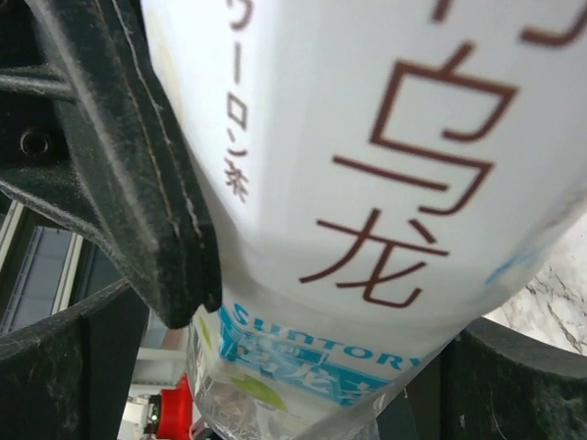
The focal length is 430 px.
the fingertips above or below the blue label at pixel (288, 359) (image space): Above.
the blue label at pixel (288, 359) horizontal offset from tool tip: Right: 0.7 cm.
